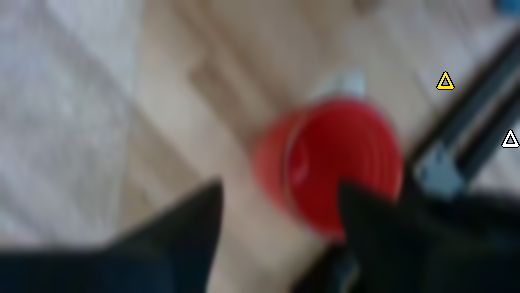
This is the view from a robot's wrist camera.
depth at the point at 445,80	31 cm
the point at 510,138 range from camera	31 cm
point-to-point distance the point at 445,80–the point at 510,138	10 cm
